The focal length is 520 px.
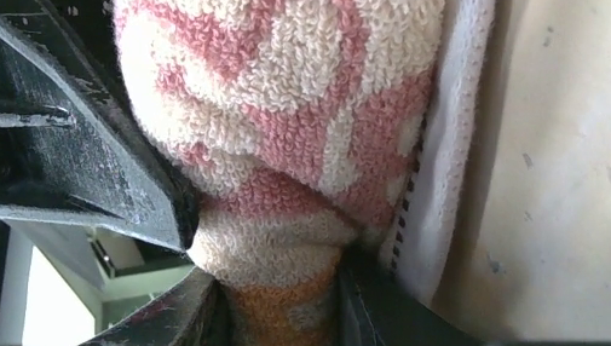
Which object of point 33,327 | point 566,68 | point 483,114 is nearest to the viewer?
point 566,68

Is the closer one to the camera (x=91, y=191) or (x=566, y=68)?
(x=566, y=68)

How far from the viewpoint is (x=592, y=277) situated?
62 millimetres

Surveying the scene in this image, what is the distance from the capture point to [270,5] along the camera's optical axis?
0.08m

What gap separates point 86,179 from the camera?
114 millimetres

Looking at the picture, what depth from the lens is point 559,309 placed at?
0.231 ft

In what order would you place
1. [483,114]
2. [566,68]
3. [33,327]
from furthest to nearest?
[33,327] → [483,114] → [566,68]

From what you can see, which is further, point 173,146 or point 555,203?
point 173,146

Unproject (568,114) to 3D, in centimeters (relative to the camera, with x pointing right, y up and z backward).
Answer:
(3.1, 0.7, -6.2)

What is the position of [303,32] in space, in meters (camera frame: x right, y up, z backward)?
(0.000, 0.022, -0.083)

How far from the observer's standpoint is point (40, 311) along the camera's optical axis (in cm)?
335.0

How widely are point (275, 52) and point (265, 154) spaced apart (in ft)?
0.06

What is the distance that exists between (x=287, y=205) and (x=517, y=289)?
0.04 m

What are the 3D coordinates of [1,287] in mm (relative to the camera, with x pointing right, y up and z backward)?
(-1863, -701, -3186)

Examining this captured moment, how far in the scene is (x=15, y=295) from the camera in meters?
3.23

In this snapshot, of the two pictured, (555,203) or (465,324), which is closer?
(555,203)

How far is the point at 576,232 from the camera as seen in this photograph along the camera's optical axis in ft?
0.21

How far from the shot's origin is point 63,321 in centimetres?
347.4

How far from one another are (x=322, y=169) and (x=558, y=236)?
43 mm

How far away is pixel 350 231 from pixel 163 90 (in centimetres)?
4.7

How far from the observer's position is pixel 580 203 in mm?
62

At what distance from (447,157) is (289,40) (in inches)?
1.34
